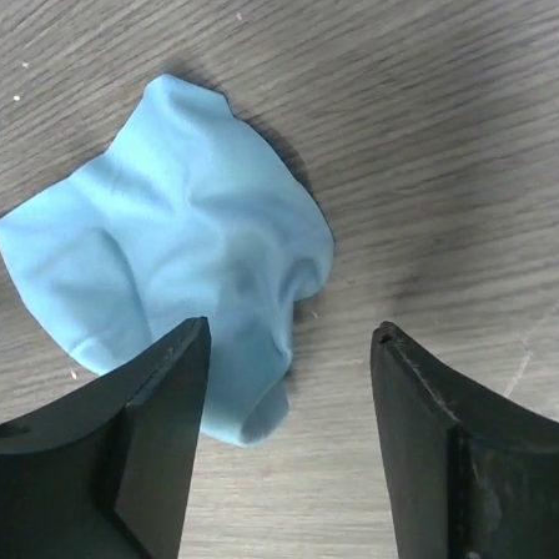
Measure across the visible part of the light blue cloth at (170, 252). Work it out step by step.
Actual size ≈ 8.6 cm
Edges: (90, 162), (281, 377)
Size in the image = √((281 - 90)² + (377 - 162)²) = 288 px
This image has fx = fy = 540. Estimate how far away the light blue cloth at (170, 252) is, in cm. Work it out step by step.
Distance from the camera = focal length · actual size / size in the image = 540 · 8.6 / 288 = 16.1 cm
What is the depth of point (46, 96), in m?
0.157
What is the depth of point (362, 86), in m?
0.125
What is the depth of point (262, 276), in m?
0.145
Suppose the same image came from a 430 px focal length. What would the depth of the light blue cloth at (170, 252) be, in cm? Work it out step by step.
Distance from the camera = focal length · actual size / size in the image = 430 · 8.6 / 288 = 12.8 cm
